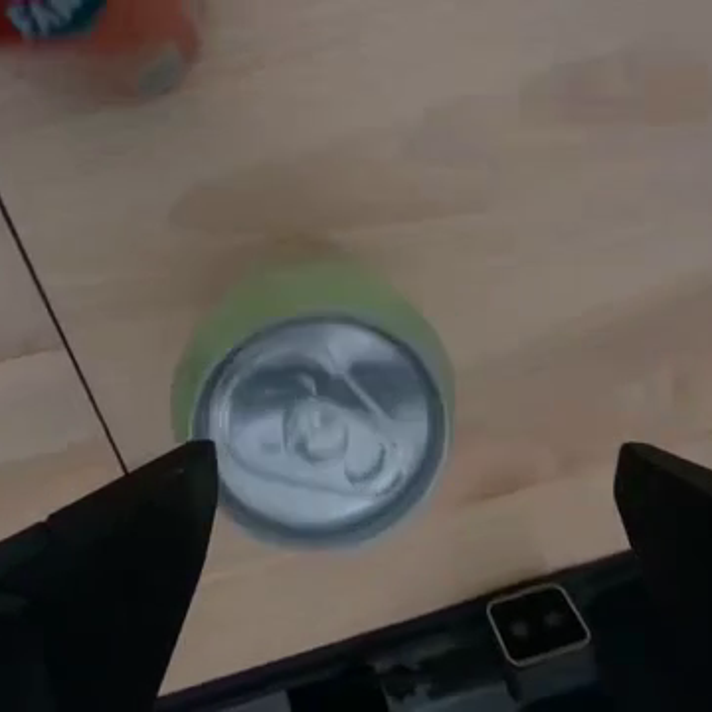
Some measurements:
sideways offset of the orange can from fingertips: 66mm to the left.
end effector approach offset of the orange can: 56mm.
